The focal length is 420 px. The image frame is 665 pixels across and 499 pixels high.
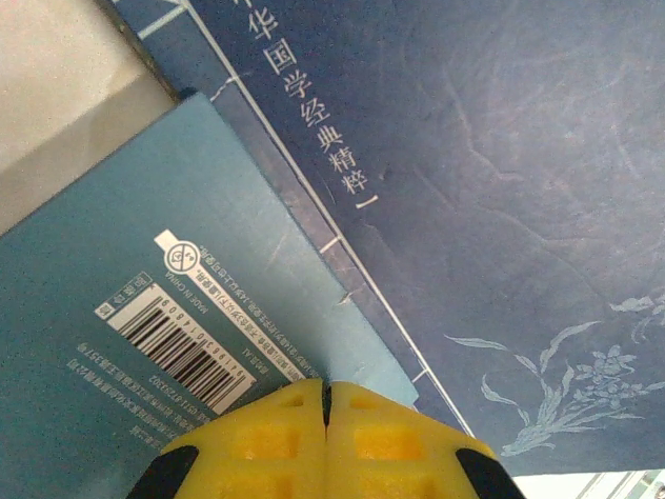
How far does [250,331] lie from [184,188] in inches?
1.17

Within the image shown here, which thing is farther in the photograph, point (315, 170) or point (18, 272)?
point (315, 170)

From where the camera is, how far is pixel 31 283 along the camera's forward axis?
61 mm

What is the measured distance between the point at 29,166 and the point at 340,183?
0.181ft

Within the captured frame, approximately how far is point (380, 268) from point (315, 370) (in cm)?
2.7

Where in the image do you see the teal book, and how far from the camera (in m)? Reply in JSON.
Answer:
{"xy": [150, 313], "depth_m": 0.070}

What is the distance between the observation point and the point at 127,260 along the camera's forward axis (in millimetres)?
66

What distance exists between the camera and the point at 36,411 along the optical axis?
6.6 cm

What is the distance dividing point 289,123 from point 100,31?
0.035 metres

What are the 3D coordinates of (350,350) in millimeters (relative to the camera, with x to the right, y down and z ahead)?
(4, 23, 93)

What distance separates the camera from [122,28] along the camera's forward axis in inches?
2.64

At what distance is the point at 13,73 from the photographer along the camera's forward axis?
63 millimetres

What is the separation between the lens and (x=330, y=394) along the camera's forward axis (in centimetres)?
8.4

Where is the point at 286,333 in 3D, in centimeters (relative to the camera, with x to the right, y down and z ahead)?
(-0.9, 1.7, 8.4)

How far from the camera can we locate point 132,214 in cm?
6.5

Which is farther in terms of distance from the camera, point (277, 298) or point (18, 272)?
point (277, 298)

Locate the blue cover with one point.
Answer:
(468, 208)

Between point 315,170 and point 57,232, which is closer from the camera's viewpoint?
point 57,232

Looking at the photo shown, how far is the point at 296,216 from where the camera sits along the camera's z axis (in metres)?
0.088
